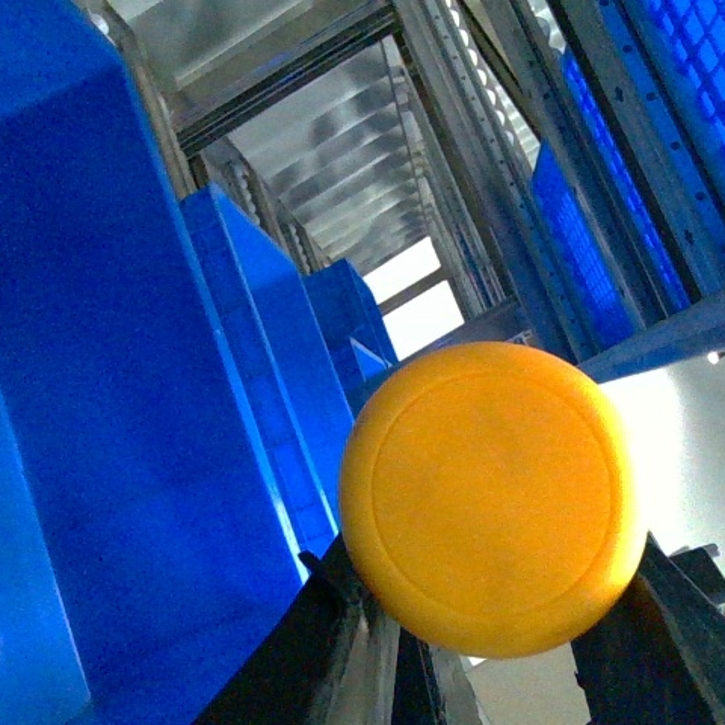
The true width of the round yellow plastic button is 3.4 centimeters.
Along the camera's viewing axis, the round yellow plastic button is 6.9 centimeters out.
